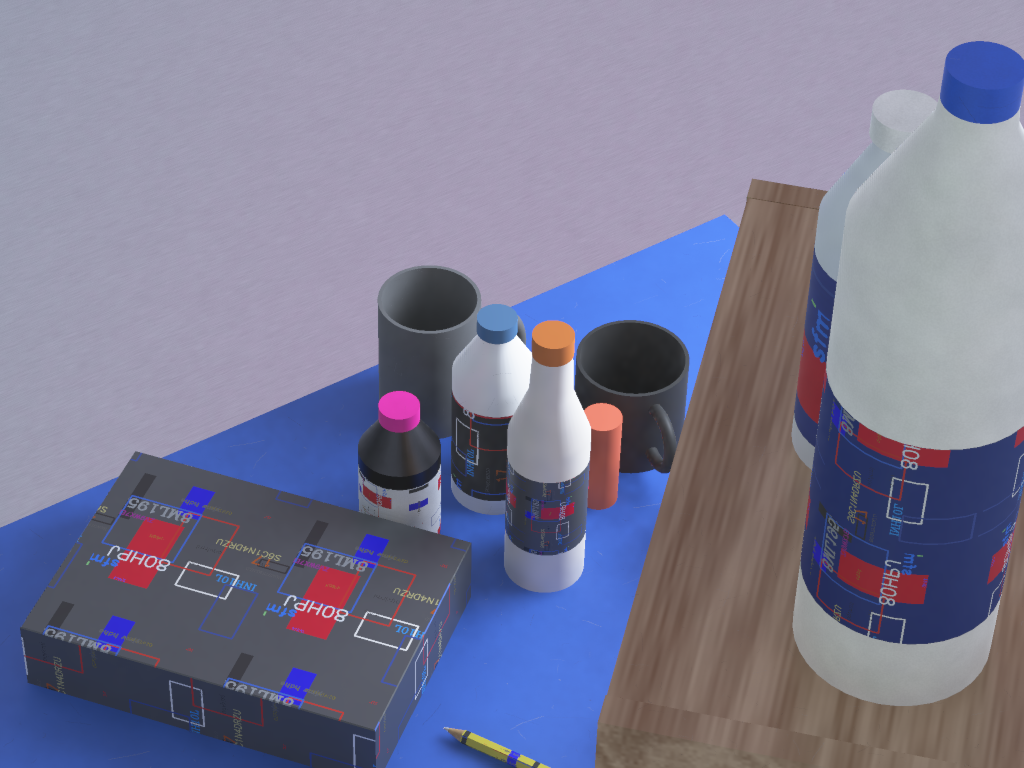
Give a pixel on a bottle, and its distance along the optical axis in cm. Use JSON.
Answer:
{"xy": [547, 470], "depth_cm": 202.7}

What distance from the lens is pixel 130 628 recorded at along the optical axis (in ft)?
6.56

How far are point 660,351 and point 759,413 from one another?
2.821 ft

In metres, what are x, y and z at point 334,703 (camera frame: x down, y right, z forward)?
(0.219, -0.122, 1.953)

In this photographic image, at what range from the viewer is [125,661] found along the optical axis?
6.502 feet

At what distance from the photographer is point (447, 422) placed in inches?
87.51

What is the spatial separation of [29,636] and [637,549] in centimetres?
46.2

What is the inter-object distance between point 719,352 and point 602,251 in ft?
6.67

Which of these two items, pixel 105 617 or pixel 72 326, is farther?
pixel 72 326

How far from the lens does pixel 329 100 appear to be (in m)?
3.63

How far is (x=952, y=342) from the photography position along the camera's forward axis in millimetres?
1089

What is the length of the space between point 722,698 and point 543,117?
2428 mm

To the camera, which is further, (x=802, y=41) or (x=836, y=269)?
(x=802, y=41)

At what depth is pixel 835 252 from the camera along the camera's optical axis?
49.21 inches

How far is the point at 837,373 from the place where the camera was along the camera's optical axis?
114.0cm

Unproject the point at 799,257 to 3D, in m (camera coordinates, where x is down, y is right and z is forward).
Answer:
(-0.064, 0.147, 1.451)

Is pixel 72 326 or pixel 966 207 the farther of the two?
pixel 72 326

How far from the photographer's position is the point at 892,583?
3.879 feet
